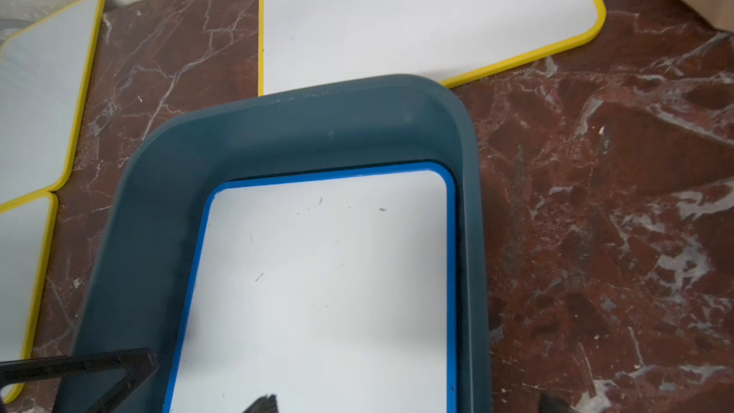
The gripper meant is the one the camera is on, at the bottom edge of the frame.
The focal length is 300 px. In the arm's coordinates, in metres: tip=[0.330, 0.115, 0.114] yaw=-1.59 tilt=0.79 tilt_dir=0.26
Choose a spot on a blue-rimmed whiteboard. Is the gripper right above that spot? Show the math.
Blue-rimmed whiteboard: pixel (320, 317)
Where the gripper would land: (447, 376)
Error right in the picture ≈ -0.086 m
Error up in the picture ≈ 0.032 m
Picture right, in the arm's axes = (cos(yaw), sin(yaw)) = (cos(-1.59), sin(-1.59)) = (-0.019, -1.000)
Picture up, in the arm's axes = (-sin(yaw), cos(yaw)) = (1.000, -0.019)
Move = error right × picture right + error up × picture up = -0.086 × (-0.019, -1.000) + 0.032 × (1.000, -0.019) = (0.034, 0.085) m
Target = tip + move = (0.330, 0.115) + (0.034, 0.085) = (0.364, 0.200) m
Length of the move = √(0.034² + 0.085²) = 0.092 m
Lined up (within 0.02 m)? 0.092 ≥ 0.02, so no
